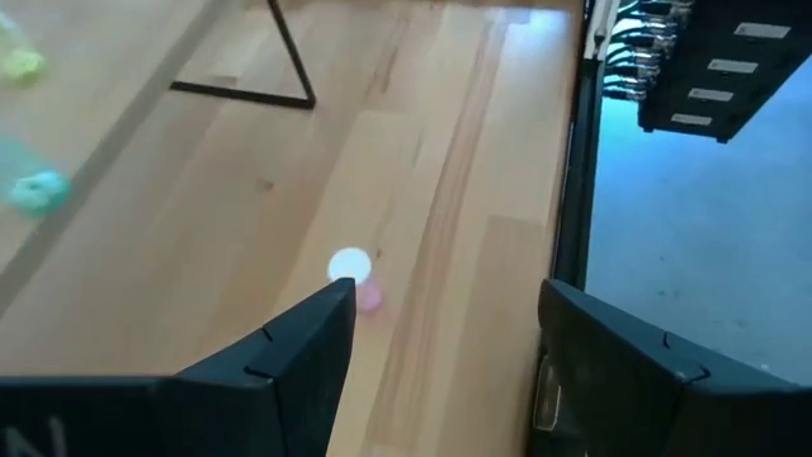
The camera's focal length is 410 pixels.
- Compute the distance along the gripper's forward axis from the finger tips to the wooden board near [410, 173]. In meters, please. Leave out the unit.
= 0.252
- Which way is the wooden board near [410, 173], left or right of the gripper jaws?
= left
